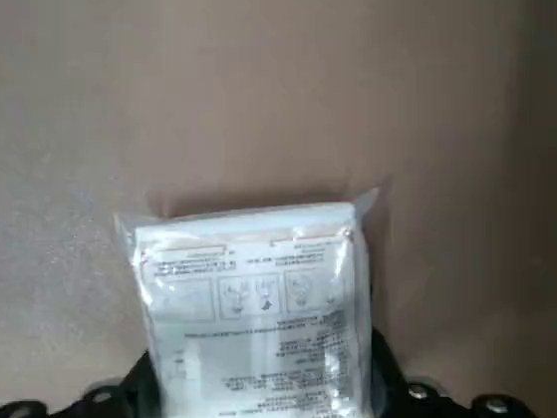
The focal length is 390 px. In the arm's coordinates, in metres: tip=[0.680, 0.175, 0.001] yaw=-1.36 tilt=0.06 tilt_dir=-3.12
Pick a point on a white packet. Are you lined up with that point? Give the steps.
White packet: at (257, 316)
Going straight down, the gripper lands at: (273, 342)
Error right in the picture: about -0.001 m
Error up in the picture: about 0.029 m
Picture right, in the arm's axes = (cos(yaw), sin(yaw)) = (cos(-1.36), sin(-1.36)) = (0.209, -0.978)
Picture up, in the arm's axes = (-sin(yaw), cos(yaw)) = (0.978, 0.209)
Move = error right * picture right + error up * picture up = -0.001 * (0.209, -0.978) + 0.029 * (0.978, 0.209) = (0.028, 0.007) m
New position = tip + move = (0.680, 0.175) + (0.028, 0.007) = (0.708, 0.182) m
Length of the move = sqrt(0.028^2 + 0.007^2) = 0.029 m
Lined up (within 0.02 m)? 0.029 >= 0.02, so no
